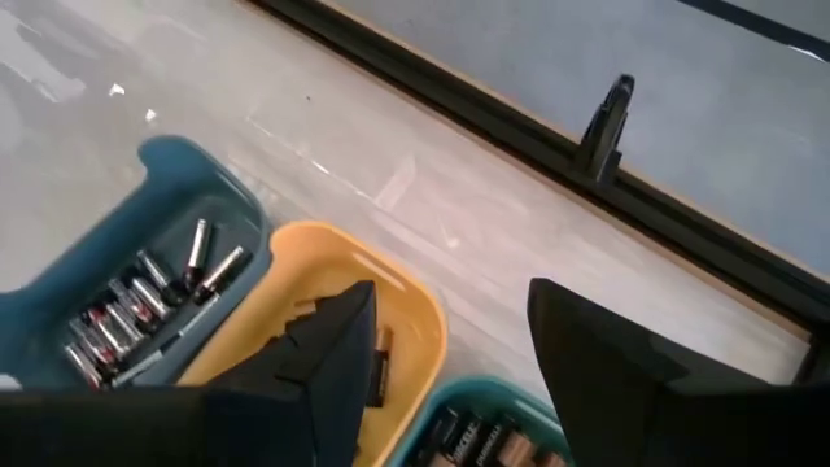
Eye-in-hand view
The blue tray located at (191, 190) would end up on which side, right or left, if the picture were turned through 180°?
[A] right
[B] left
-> A
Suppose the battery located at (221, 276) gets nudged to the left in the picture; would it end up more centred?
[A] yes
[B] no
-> B
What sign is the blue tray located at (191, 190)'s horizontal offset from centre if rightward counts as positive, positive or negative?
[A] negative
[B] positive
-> A
